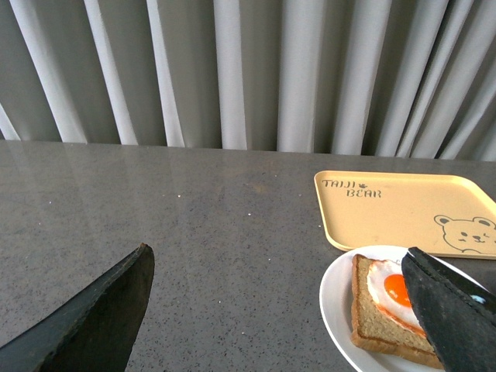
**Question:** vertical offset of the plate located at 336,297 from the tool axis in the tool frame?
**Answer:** Down by 20.9 centimetres.

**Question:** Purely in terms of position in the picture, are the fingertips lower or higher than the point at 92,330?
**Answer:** Higher.

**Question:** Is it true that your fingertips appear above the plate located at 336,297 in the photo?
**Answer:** Yes.

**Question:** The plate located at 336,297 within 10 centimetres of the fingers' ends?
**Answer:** No.

